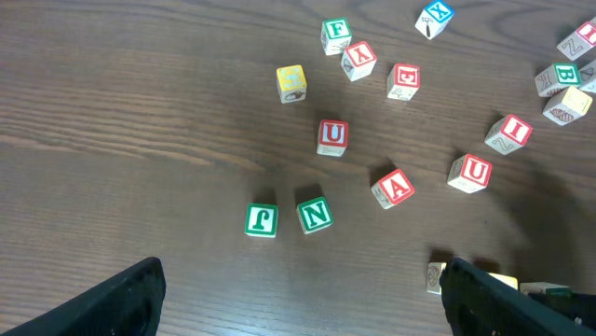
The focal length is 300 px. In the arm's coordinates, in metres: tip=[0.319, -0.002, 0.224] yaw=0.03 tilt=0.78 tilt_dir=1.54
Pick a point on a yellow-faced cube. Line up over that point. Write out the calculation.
Yellow-faced cube: at (291, 74)
Spot straight below the gripper: (284, 271)
Gap right in the image ~ 0.001 m
Gap up in the image ~ 0.216 m
Image right, in the arm's axes = (cos(yaw), sin(yaw)) = (cos(0.03), sin(0.03)) = (1.000, 0.030)
Image up, in the arm's axes = (-sin(yaw), cos(yaw)) = (-0.030, 1.000)
Move = gap right * image right + gap up * image up = 0.001 * (1.000, 0.030) + 0.216 * (-0.030, 1.000) = (-0.005, 0.216) m
Target = tip + move = (0.319, -0.002) + (-0.005, 0.216) = (0.314, 0.214) m
Length of the move = sqrt((-0.005)**2 + 0.216**2) = 0.216 m
Lined up before the move (within 0.02 m)? 0.216 >= 0.02, so no
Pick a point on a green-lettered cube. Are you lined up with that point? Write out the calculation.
Green-lettered cube: at (262, 215)
Spot straight below the gripper: (284, 271)
Gap right in the image ~ -0.024 m
Gap up in the image ~ 0.054 m
Image right, in the arm's axes = (cos(yaw), sin(yaw)) = (cos(0.03), sin(0.03)) = (1.000, 0.030)
Image up, in the arm's axes = (-sin(yaw), cos(yaw)) = (-0.030, 1.000)
Move = gap right * image right + gap up * image up = -0.024 * (1.000, 0.030) + 0.054 * (-0.030, 1.000) = (-0.026, 0.053) m
Target = tip + move = (0.319, -0.002) + (-0.026, 0.053) = (0.293, 0.051) m
Length of the move = sqrt((-0.026)**2 + 0.053**2) = 0.059 m
Lined up (within 0.02 m)? 0.059 >= 0.02, so no
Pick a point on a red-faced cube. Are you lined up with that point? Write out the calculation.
Red-faced cube: at (392, 189)
Spot straight below the gripper: (284, 271)
Gap right in the image ~ 0.110 m
Gap up in the image ~ 0.082 m
Image right, in the arm's axes = (cos(yaw), sin(yaw)) = (cos(0.03), sin(0.03)) = (1.000, 0.030)
Image up, in the arm's axes = (-sin(yaw), cos(yaw)) = (-0.030, 1.000)
Move = gap right * image right + gap up * image up = 0.110 * (1.000, 0.030) + 0.082 * (-0.030, 1.000) = (0.108, 0.085) m
Target = tip + move = (0.319, -0.002) + (0.108, 0.085) = (0.427, 0.083) m
Length of the move = sqrt(0.108**2 + 0.085**2) = 0.137 m
Lined up (within 0.02 m)? 0.137 >= 0.02, so no
